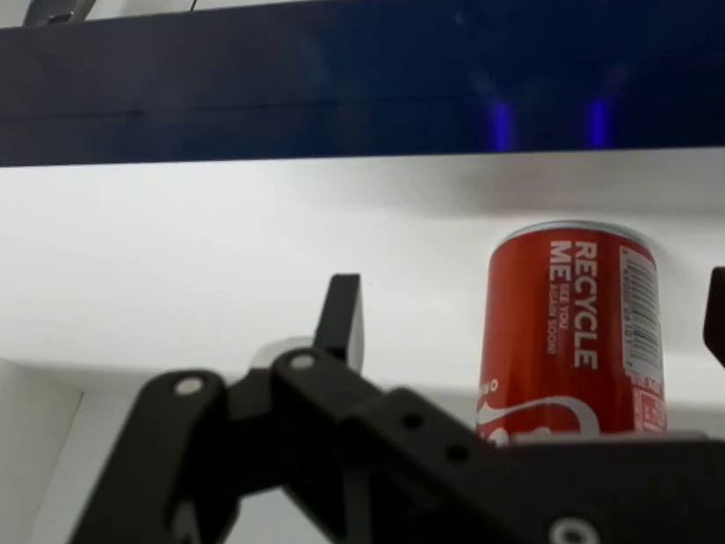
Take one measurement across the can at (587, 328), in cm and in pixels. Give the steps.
Physical size ≈ 5.2 cm
Opposite edges: (484, 335), (658, 324)
Apparent size = √((658 − 484)² + (335 − 324)²) = 174 px
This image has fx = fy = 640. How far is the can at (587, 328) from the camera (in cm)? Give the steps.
Depth = focal length × physical size / apparent size = 640 × 5.2 / 174 = 19.1 cm
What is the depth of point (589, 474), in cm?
8.9
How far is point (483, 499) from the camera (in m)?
0.075
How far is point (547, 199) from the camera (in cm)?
19.5
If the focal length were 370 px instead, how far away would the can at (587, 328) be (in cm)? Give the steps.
Depth = focal length × physical size / apparent size = 370 × 5.2 / 174 = 11.1 cm
